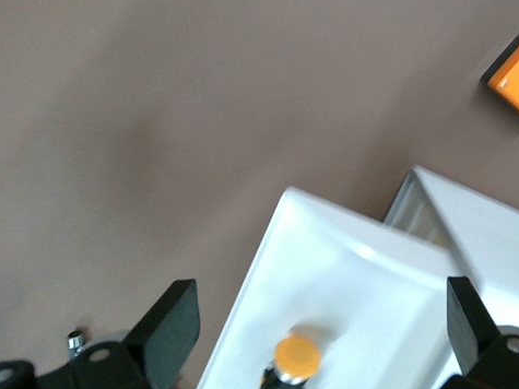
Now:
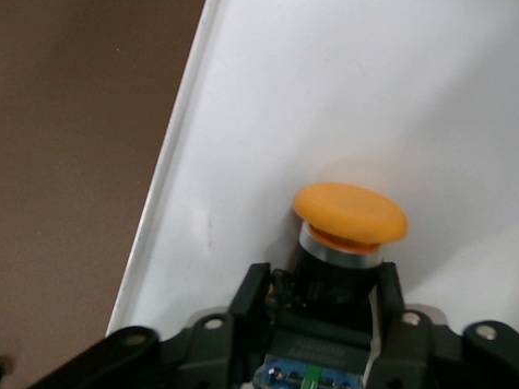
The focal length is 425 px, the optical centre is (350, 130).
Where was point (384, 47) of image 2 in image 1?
[324, 281]
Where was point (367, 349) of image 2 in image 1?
out of view
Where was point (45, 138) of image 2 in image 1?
[133, 213]
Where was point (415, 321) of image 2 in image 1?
on the gripper
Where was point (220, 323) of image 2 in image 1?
on the gripper
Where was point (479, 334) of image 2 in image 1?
on the gripper
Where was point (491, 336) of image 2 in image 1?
on the gripper
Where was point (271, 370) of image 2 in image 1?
out of view
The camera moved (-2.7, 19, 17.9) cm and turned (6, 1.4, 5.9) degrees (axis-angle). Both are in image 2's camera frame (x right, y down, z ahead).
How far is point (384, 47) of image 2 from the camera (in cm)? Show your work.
Same point in image 1: (324, 281)
Lens distortion: small
Without the rotation = (324, 281) rotated by (-6, -1.4, -5.9) degrees = (331, 336)
Disparity in y = 336 - 47 = 289 px
Pixels from centre = 336 - 130 = 206 px
Depth = (focal length · move down - pixels from centre · move ahead) / disparity = (425 · 19 - 206 · 17.9) / 289 = (8075 - 3687.4) / 289 = 4387.6 / 289 = 15.2 cm
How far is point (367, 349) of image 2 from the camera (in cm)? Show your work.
Same point in image 1: out of view, so can't triangulate
Estimated depth ≈ 13.5 cm
